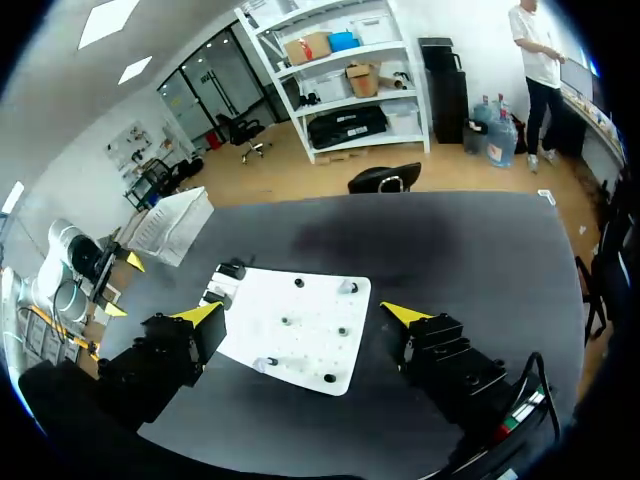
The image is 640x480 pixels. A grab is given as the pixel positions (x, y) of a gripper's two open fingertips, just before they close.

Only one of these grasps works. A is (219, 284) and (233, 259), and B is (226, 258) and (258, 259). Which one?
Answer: A

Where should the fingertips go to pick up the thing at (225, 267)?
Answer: [[227, 288], [240, 259]]

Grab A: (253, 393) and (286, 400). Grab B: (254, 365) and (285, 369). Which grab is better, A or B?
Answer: B

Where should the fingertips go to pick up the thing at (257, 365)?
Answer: [[265, 380], [272, 350]]

